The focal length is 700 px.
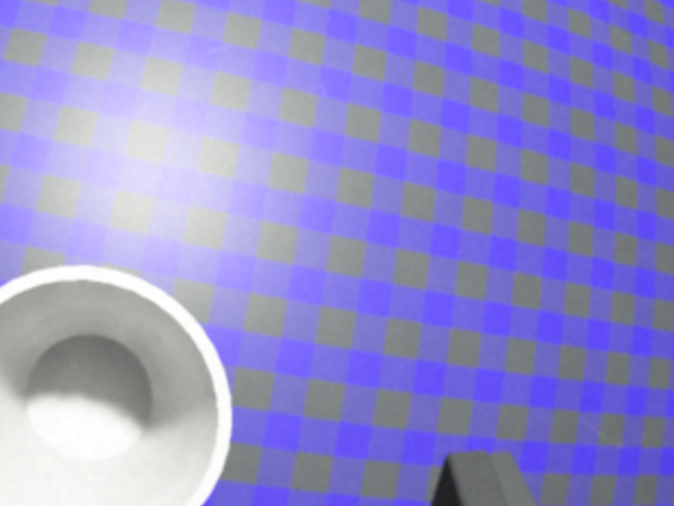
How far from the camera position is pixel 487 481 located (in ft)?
0.32

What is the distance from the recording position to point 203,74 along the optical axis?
307 millimetres

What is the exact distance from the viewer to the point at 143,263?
0.29 metres

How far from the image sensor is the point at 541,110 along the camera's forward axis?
36.4 centimetres

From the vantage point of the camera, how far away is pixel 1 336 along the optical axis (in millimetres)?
200

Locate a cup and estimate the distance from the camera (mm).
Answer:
[80, 414], 265 mm

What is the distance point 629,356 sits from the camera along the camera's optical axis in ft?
1.18

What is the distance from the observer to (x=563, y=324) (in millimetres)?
348

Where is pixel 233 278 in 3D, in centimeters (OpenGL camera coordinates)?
(-4.4, -1.1, -29.8)

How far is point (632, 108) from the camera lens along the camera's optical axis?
0.39 m
